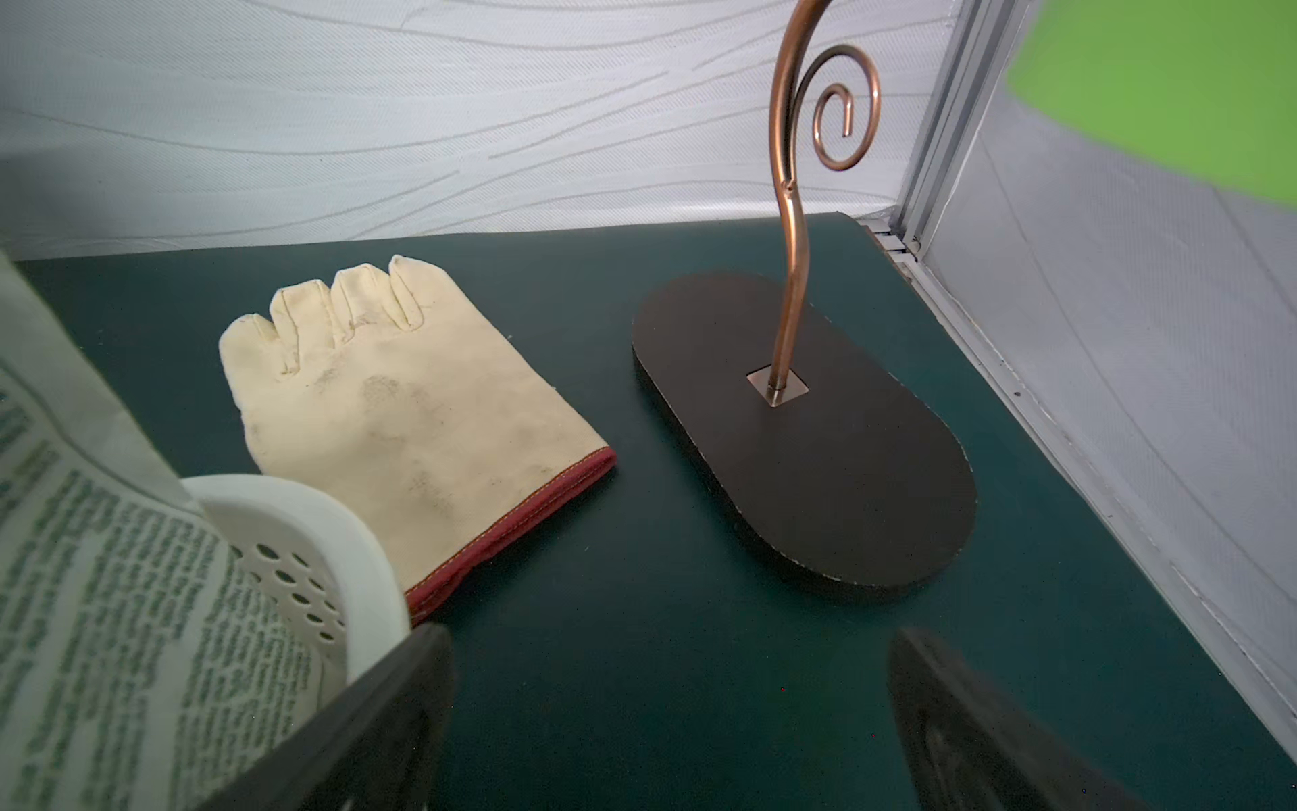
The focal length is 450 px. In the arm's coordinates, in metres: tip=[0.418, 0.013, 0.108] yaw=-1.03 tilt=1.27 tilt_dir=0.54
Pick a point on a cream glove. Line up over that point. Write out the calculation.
Cream glove: pixel (398, 409)
Going straight down, the gripper lands at: (660, 759)
Gap right in the image ≈ -0.147 m
Gap up in the image ≈ 0.140 m
Image right, in the arm's axes = (cos(yaw), sin(yaw)) = (cos(-1.03), sin(-1.03)) = (0.515, -0.857)
Image up, in the arm's axes = (-sin(yaw), cos(yaw)) = (0.857, 0.515)
Move = gap right × image right + gap up × image up = -0.147 × (0.515, -0.857) + 0.140 × (0.857, 0.515) = (0.044, 0.198) m
New position = tip + move = (0.418, 0.013) + (0.044, 0.198) = (0.462, 0.211) m
Distance to move = √(0.044² + 0.198²) = 0.203 m
Lined up before the move (within 0.02 m)? 0.203 ≥ 0.02, so no
